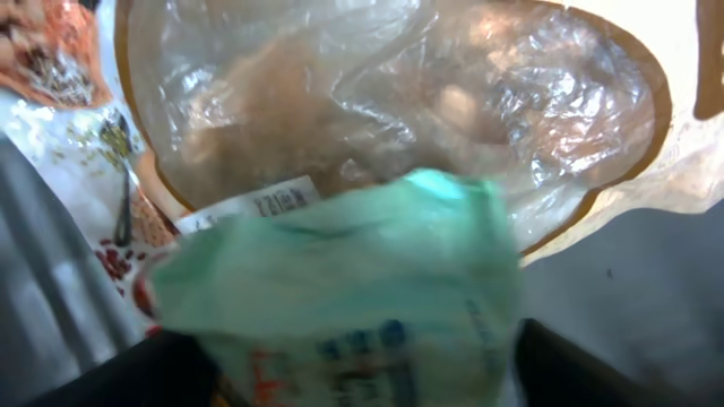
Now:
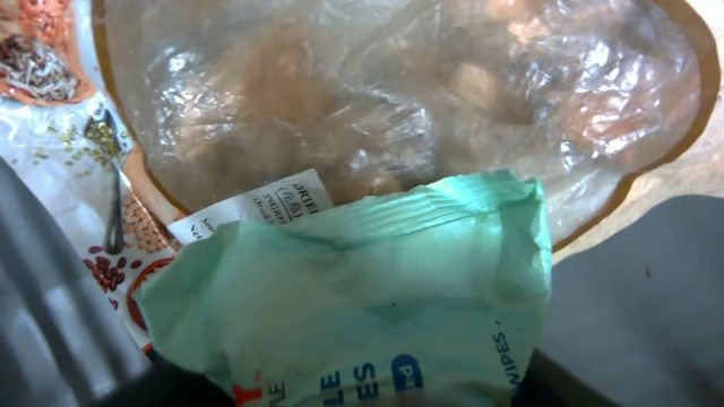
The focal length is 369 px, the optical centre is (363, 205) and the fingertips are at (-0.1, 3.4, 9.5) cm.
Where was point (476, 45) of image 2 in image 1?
[457, 73]
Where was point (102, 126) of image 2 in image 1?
[117, 129]
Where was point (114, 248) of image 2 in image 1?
[123, 241]
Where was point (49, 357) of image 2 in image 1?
[54, 327]
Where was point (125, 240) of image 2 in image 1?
[132, 234]
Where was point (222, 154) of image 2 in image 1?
[226, 159]
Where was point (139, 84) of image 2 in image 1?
[156, 95]
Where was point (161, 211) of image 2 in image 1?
[168, 209]
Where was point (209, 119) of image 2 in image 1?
[217, 128]
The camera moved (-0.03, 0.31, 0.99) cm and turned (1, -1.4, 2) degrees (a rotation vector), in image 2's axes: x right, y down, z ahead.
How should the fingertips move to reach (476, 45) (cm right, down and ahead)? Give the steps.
Match in image 1: (457, 73)
Lens distortion: small
With the camera's turn undone = (457, 73) rotated by (-1, 1.4, -2) degrees = (461, 76)
Parallax in y = 76 − 45 = 31 px
Pixels from centre = 76 − 205 = -129 px
Depth = (focal length × move down − pixels from centre × move ahead) ÷ parallax = (369 × 0.31 − (-129) × 0.99) ÷ 31 = (114.39 − (-127.71)) ÷ 31 = 242.1 ÷ 31 = 7.8 cm
Right of the camera = (x − centre x) × depth ÷ focal length = (476 − 363) × 7.8 ÷ 369 = 2.4 cm
Down from the camera = (y − centre y) × depth ÷ focal length = (45 − 205) × 7.8 ÷ 369 = -3.4 cm
Offset = (right, down, depth) − fingertips = (2.4, -3.4, 7.8) − (-0.1, 3.4, 9.5) = (2.5, -6.8, -1.7) cm
Between the fingers? no
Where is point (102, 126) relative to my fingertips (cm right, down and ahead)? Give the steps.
Match in image 1: (117, 129)
Lens distortion: small
With the camera's turn undone = (117, 129) rotated by (-1, 1.4, -2) degrees = (128, 145)
Parallax in x = 128 − 102 = 26 px
Pixels from centre = 128 − 363 = -235 px
Depth = (focal length × move right − pixels from centre × move ahead) ÷ parallax = (369 × (-0.03) − (-235) × 0.99) ÷ 26 = (-11.07 − (-232.65)) ÷ 26 = 221.58 ÷ 26 = 8.5 cm
Right of the camera = (x − centre x) × depth ÷ focal length = (102 − 363) × 8.5 ÷ 369 = -6.0 cm
Down from the camera = (y − centre y) × depth ÷ focal length = (126 − 205) × 8.5 ÷ 369 = -1.8 cm
Offset = (right, down, depth) − fingertips = (-6.0, -1.8, 8.5) − (-0.1, 3.4, 9.5) = (-5.9, -5.2, -1.0) cm
Between the fingers? no
